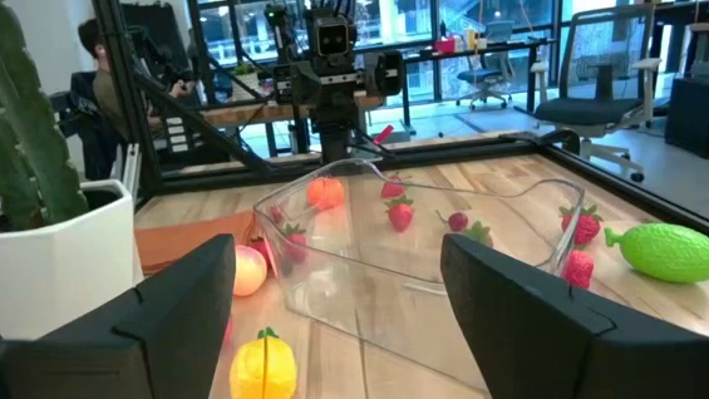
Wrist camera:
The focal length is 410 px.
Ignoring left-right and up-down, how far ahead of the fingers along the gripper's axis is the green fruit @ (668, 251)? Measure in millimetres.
Something like 218 mm.
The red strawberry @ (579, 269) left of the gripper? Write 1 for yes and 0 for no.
0
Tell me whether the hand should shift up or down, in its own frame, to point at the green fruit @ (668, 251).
To aim directly at the green fruit @ (668, 251), the end effector must shift, in its own frame, down.
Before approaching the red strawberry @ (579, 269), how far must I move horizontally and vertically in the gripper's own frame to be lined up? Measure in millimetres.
You'd move 235 mm to the right and 149 mm down.
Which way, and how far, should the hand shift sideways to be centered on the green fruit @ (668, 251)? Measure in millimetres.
I'd say 304 mm to the right.
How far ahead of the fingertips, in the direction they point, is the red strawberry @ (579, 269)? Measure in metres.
0.226 m from the fingertips.
